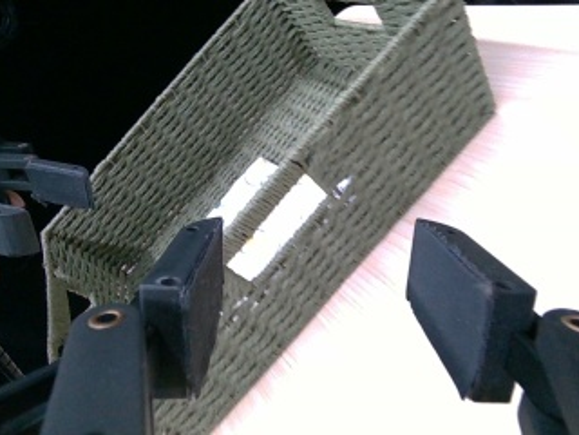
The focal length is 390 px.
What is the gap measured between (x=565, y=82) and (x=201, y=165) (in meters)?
0.370

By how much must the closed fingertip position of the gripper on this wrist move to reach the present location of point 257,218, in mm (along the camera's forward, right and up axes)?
(136, -26, 6)

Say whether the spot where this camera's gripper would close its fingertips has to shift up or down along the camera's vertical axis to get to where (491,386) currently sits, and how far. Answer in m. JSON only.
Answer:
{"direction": "down", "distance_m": 0.025}

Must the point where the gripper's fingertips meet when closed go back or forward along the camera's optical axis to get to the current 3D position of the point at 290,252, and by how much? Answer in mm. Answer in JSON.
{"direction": "forward", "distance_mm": 163}

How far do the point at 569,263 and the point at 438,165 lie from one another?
0.373ft

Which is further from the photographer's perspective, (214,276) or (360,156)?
(360,156)

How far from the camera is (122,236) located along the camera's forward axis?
0.472 metres

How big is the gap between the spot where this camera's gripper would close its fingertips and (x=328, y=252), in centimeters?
18.7

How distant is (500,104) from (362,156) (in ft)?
0.467

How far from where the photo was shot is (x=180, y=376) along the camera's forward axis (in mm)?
72

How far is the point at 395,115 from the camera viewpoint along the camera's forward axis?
272 millimetres

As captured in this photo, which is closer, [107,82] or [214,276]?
[214,276]

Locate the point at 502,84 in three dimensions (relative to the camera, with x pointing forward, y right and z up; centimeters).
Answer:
(33.5, 17.9, 11.2)

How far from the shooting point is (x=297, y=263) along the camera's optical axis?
0.285m

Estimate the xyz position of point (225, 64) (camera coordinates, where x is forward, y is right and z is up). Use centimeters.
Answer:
(45.0, -7.4, 17.6)

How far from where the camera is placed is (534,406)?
65 millimetres

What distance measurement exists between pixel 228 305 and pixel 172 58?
86.4cm

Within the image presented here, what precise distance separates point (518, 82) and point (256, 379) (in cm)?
32.3

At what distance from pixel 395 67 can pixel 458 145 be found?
0.100 meters

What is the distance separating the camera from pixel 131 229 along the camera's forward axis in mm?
474

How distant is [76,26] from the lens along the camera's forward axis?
833 mm

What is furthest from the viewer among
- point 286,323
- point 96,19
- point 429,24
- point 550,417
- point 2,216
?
point 96,19

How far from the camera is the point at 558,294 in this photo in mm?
235

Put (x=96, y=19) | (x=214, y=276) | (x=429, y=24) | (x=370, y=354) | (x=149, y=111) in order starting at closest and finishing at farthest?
(x=214, y=276) → (x=429, y=24) → (x=370, y=354) → (x=149, y=111) → (x=96, y=19)

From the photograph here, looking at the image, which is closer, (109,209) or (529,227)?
(529,227)

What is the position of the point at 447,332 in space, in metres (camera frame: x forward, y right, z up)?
(0.083, 0.033, -0.024)

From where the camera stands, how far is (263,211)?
0.815 ft
